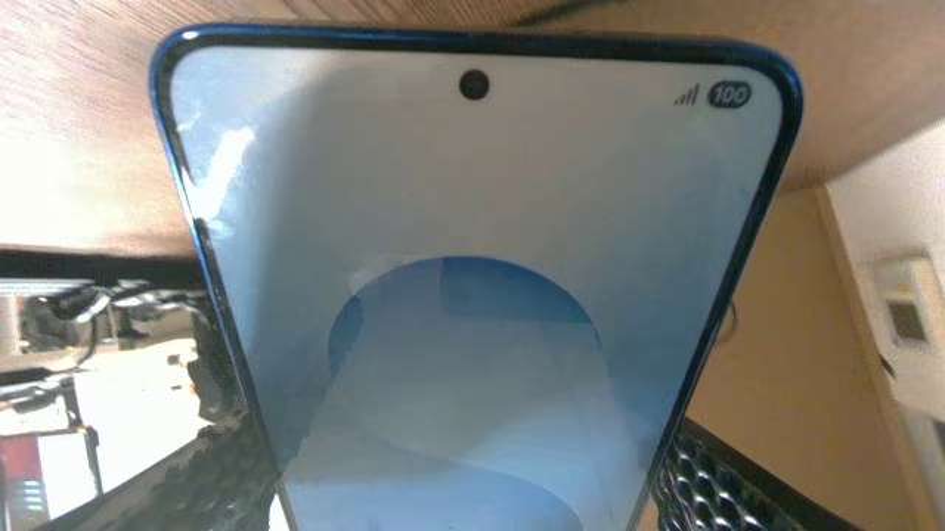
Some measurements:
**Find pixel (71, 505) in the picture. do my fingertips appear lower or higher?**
In the picture, the fingertips appear higher than pixel (71, 505).

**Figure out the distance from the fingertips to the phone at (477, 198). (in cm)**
Something like 5 cm.

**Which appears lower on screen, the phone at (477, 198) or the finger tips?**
The finger tips are lower in the 2D image.

